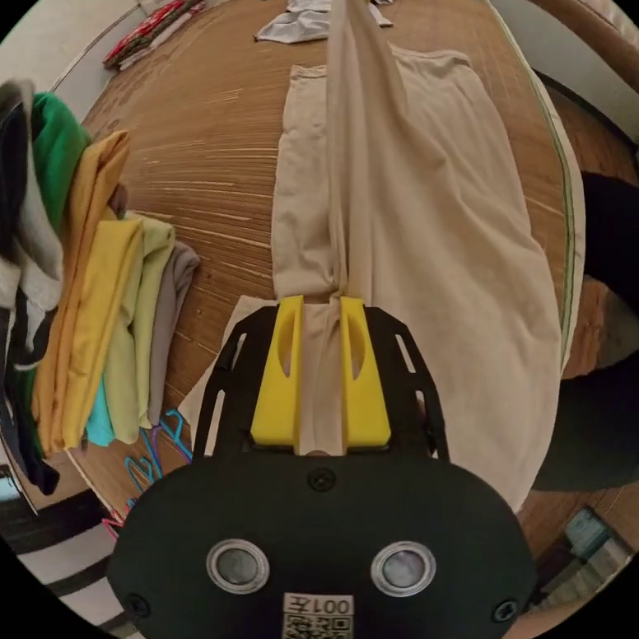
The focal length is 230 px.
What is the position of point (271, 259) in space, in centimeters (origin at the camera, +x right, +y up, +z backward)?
(-4.7, 5.7, -21.8)

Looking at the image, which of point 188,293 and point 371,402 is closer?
point 371,402

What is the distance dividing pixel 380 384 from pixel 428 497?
4.1cm

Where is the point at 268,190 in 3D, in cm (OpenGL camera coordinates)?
(-5.6, 13.7, -22.3)

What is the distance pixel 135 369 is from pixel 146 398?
4.1 centimetres

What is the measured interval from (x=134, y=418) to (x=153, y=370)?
0.063 metres

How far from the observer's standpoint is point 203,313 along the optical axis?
23.9cm

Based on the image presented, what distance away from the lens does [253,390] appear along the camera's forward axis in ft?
0.253

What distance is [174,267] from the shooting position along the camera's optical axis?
0.219 m

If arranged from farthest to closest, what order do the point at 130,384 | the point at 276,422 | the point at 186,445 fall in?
the point at 186,445, the point at 130,384, the point at 276,422

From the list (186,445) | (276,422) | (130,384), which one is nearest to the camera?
(276,422)

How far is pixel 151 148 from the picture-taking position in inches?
11.67

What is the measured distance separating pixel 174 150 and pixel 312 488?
457 mm

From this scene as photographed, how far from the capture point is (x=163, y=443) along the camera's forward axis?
26.1 centimetres

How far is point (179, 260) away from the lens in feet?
0.721

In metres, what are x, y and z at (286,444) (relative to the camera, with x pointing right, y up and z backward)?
(-0.010, -0.037, -0.064)

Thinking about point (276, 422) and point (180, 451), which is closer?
point (276, 422)

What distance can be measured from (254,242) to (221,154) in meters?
0.155

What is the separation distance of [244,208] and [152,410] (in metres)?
0.265

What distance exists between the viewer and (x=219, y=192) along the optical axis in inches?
9.51

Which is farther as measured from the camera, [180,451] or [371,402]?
[180,451]

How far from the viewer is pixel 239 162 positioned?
0.237 metres

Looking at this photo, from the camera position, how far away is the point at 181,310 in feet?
0.813
